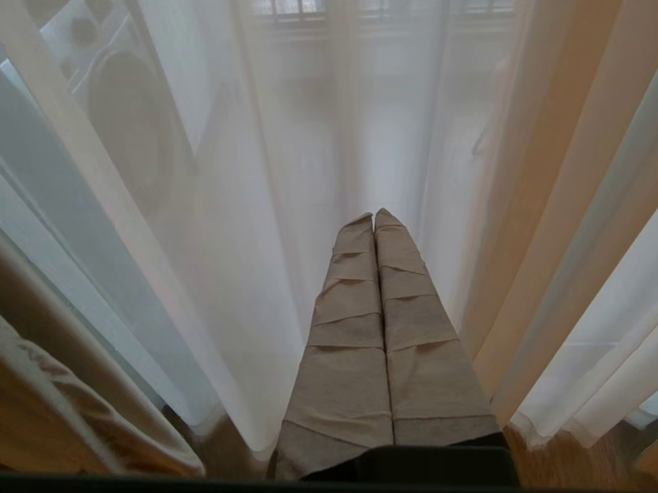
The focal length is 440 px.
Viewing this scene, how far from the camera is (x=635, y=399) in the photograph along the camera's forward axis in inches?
34.71

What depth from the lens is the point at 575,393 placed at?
86.9cm

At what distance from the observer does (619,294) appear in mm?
667

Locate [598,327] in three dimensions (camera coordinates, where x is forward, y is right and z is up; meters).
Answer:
(0.729, 0.454, -0.137)

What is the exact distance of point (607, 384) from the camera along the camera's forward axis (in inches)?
34.96

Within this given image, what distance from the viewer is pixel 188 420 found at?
3.754 feet

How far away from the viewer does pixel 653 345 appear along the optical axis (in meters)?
0.769

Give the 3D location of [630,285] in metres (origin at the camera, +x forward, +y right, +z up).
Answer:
(0.650, 0.454, -0.058)

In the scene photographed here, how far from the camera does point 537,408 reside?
37.52 inches

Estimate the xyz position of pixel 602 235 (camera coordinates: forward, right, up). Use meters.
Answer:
(0.529, 0.334, 0.013)

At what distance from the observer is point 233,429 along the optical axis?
1177 mm

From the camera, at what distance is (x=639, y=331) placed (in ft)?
2.358
